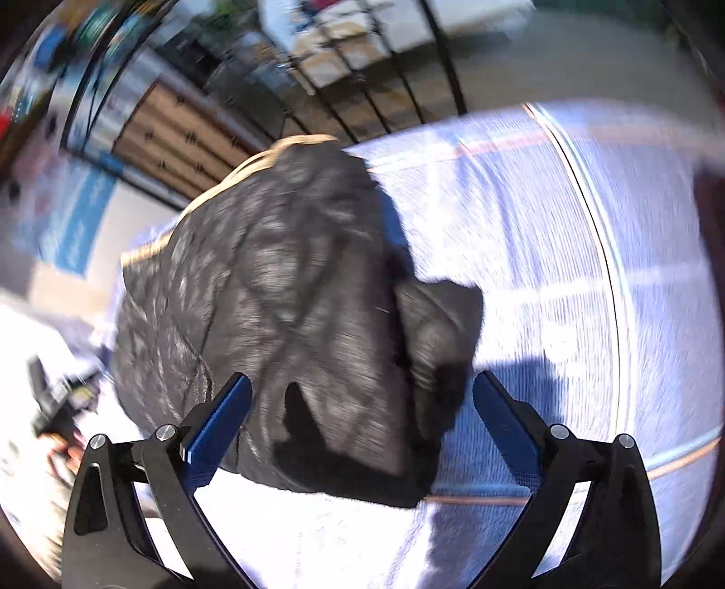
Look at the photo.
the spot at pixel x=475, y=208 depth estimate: 21.6 centimetres
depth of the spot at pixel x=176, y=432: 6.8 centimetres
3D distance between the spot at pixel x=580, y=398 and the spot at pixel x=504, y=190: 18.0 centimetres
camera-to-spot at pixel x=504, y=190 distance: 20.8 centimetres
